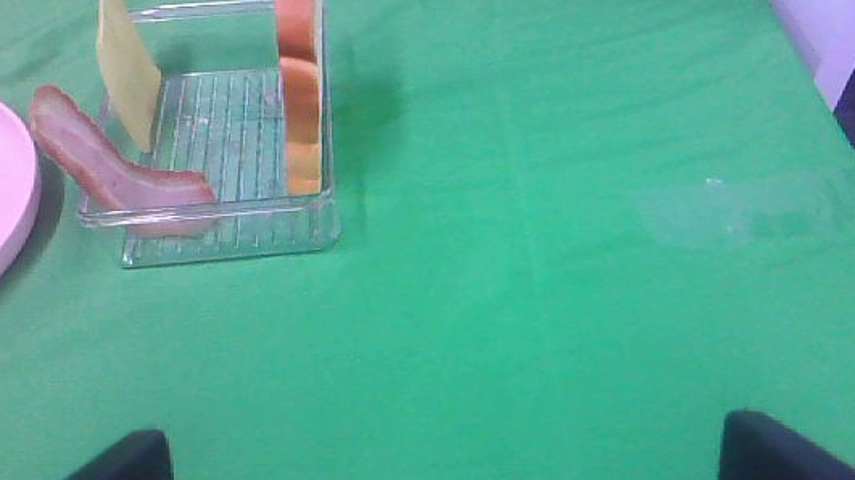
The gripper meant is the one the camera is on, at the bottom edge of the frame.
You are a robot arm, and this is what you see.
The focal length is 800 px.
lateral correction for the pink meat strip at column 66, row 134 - 18 centimeters to the left
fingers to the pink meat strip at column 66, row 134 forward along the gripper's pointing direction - 31 centimeters
